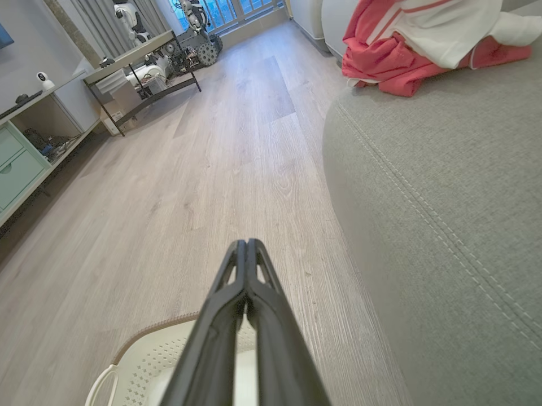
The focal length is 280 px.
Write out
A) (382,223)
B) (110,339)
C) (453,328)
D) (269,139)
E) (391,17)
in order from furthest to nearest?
(269,139) → (110,339) → (391,17) → (382,223) → (453,328)

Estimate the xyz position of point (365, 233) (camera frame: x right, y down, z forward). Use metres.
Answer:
(0.100, 0.033, 0.315)

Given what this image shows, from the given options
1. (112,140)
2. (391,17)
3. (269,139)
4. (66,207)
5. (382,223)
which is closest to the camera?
(382,223)

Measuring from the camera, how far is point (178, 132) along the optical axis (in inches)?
67.56

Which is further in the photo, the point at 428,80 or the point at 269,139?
the point at 269,139

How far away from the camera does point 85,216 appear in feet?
4.30

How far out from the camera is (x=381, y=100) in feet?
1.25

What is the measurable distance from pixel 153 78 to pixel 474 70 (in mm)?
2856

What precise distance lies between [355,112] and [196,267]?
59.7 cm

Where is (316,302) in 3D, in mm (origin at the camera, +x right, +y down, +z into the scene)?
(93, 208, 600)

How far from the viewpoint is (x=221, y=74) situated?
2.45 m

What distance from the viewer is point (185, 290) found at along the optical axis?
74.2 centimetres

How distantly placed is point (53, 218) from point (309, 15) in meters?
1.84

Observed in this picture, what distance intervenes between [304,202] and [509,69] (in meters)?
0.57

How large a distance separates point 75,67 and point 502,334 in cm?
340.0

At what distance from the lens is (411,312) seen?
0.24 m

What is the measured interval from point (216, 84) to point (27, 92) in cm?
145.3

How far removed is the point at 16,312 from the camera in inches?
37.14

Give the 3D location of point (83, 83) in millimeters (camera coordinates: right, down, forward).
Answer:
(-1435, -921, 2030)

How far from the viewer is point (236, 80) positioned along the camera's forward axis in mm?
2115

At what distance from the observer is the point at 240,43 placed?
323.0 cm

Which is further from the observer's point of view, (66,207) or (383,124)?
(66,207)

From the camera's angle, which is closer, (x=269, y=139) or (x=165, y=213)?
(x=165, y=213)
